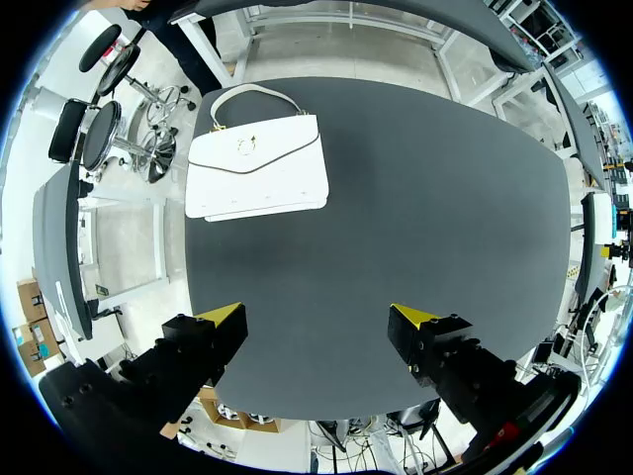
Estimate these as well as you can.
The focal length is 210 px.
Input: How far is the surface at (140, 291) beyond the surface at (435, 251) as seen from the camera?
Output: About 54.0 cm.
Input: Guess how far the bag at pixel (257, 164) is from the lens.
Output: About 25.1 cm.
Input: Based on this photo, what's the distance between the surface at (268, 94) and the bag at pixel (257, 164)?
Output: About 18.0 cm.
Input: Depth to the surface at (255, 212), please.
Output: About 31.9 cm.
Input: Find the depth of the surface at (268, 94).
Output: About 31.5 cm.
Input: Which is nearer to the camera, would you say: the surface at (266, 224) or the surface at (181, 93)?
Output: The surface at (266, 224).
